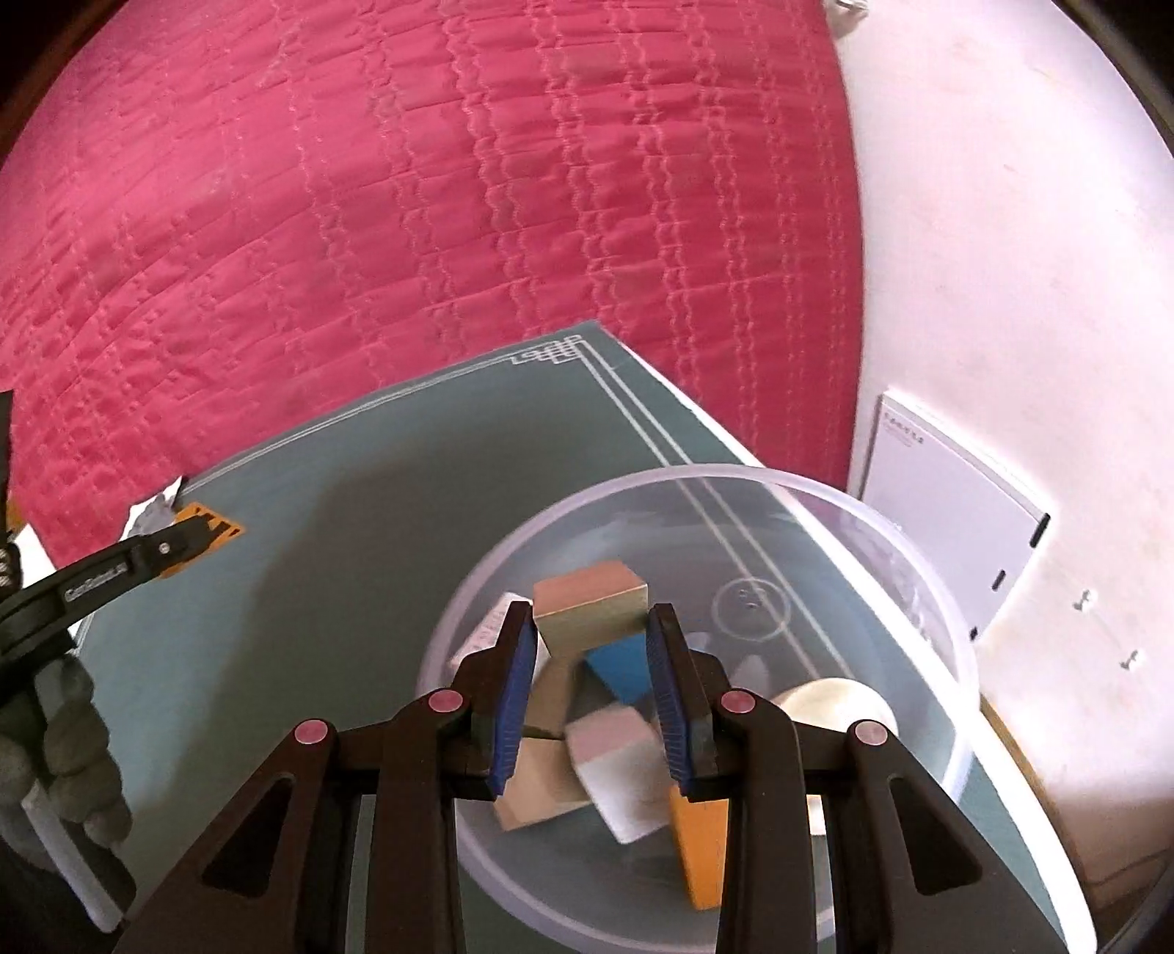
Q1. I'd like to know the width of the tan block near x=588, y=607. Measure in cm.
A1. 3cm

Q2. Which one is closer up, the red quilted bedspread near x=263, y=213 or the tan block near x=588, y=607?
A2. The tan block

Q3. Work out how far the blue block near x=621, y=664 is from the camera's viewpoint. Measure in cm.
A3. 17cm

